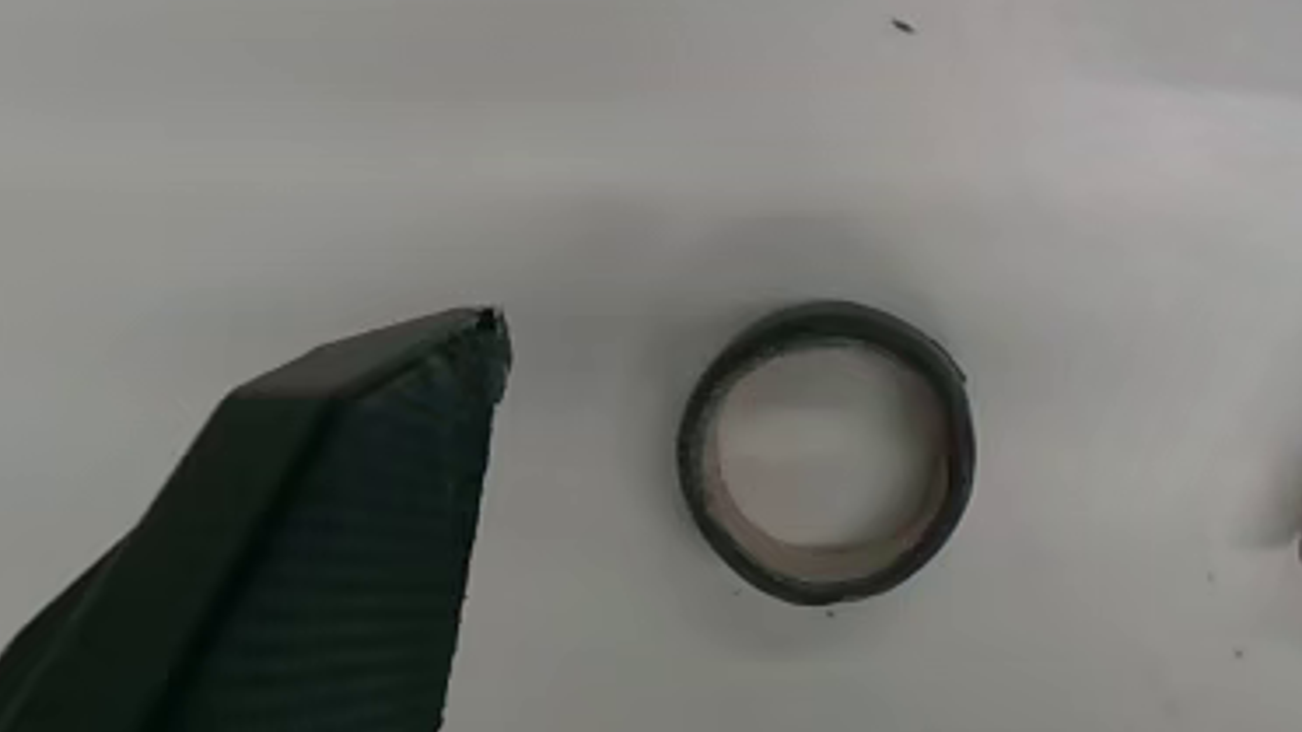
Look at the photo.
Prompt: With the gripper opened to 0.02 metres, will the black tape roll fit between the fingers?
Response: Nope.

